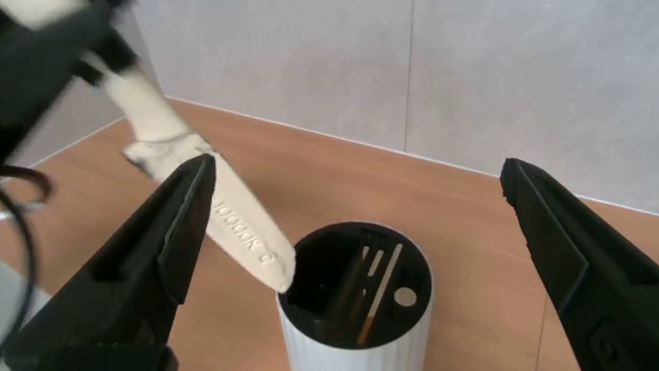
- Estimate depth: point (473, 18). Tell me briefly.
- Point (473, 18) is at a depth of 58.9cm.
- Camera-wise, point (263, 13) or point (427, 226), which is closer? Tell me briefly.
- From the camera's viewpoint, the closer of point (263, 13) and point (427, 226) is point (427, 226).
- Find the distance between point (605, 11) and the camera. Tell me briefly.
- Point (605, 11) sits 49.8cm from the camera.
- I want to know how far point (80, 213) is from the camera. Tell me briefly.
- From the viewpoint of this photo, point (80, 213) is 79.6cm away.
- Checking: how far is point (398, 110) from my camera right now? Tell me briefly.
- In camera coordinates, point (398, 110) has a depth of 76.9cm.
